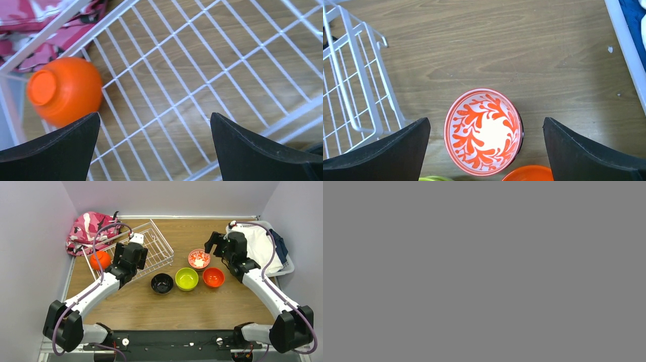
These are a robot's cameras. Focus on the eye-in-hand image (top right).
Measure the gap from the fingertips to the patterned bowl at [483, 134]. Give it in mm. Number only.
175
